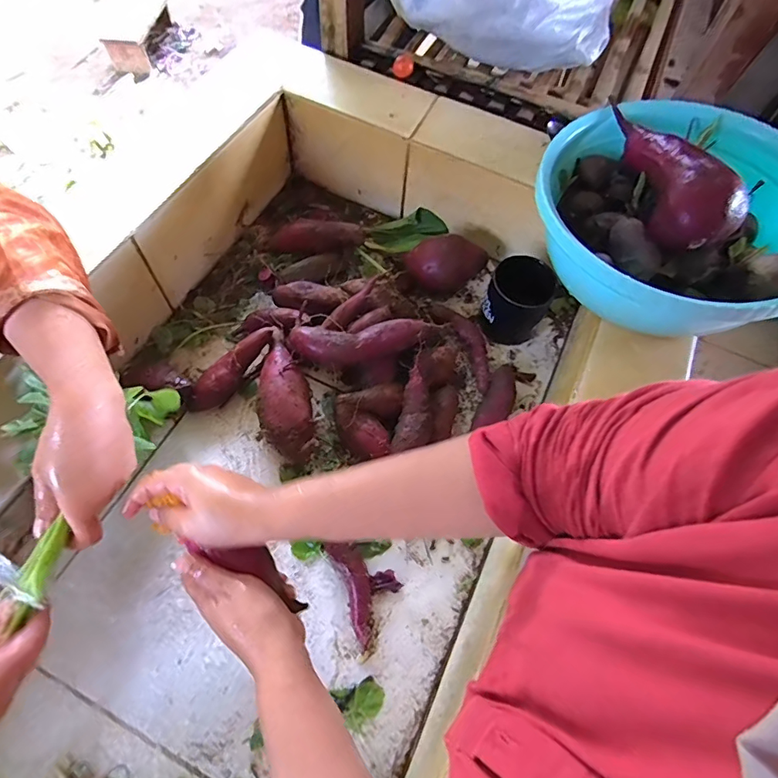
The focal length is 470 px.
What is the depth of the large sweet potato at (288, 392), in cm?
56.8
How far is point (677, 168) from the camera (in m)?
0.442
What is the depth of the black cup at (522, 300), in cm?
63.4
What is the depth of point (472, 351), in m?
0.622
